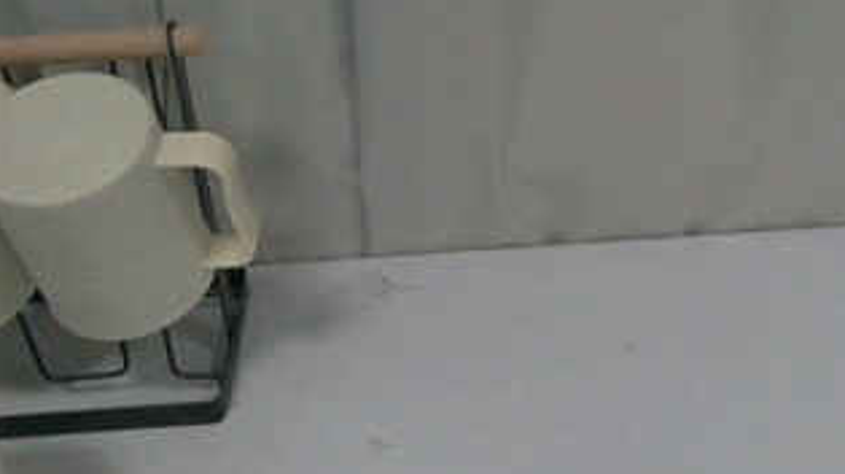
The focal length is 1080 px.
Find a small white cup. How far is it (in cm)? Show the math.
Position in the image: (74, 162)
Endpoints: (53, 79), (189, 309)
Apparent size = sqrt((189 - 53)^2 + (309 - 79)^2) = 267 px
Actual size ≈ 11.7 cm
Distance = focal length * actual size / apparent size = 1080 * 11.7 / 267 = 47.3 cm
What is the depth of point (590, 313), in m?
0.603
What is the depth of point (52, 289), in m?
0.466
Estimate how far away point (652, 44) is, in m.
0.587
